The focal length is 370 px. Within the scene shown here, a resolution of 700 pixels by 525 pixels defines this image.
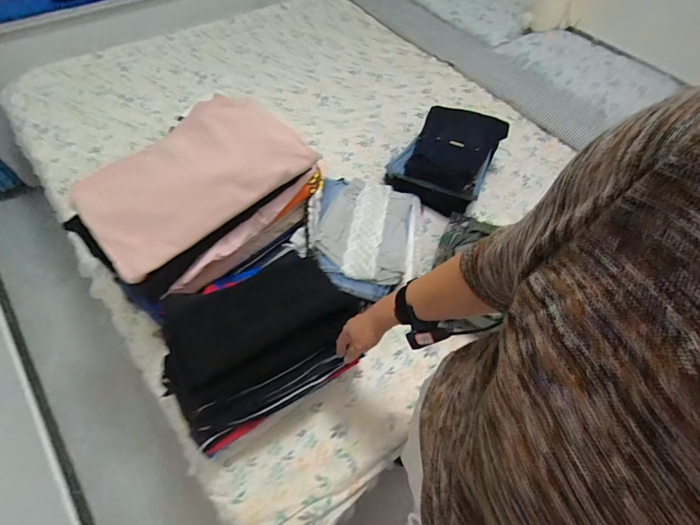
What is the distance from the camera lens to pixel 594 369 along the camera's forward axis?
189 mm

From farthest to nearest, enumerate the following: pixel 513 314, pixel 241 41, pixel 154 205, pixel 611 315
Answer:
pixel 241 41, pixel 154 205, pixel 513 314, pixel 611 315

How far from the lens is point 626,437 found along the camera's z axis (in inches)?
6.81

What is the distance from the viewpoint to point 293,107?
1357mm

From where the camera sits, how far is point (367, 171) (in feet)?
3.98

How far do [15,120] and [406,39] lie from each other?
148.8cm

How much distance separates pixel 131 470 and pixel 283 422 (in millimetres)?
822

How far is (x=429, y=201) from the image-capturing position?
1128 millimetres

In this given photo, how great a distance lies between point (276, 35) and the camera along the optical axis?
1.58 metres

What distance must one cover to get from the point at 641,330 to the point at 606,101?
1.63 m

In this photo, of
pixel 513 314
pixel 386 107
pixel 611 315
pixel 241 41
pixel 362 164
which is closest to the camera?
pixel 611 315

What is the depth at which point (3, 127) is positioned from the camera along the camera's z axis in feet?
5.06

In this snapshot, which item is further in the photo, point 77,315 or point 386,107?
point 77,315

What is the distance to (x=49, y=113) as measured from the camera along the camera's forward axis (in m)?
1.22

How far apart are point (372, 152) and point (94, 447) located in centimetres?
137.2

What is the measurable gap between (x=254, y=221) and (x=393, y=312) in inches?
17.52

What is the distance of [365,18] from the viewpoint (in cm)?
161.1

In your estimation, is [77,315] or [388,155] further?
[77,315]

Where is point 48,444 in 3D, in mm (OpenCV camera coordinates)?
(-983, 594, 1199)

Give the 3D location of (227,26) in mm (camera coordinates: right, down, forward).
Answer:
(-517, -993, 1551)

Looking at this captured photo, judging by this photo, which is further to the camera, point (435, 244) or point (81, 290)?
point (81, 290)

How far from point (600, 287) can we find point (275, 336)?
553mm

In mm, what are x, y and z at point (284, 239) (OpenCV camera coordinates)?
(-176, -61, 984)
